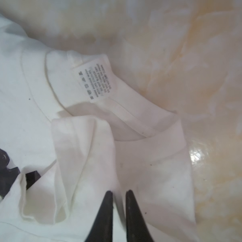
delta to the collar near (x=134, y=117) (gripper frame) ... right by 0.018 metres, up by 0.031 metres and forward by 0.057 metres
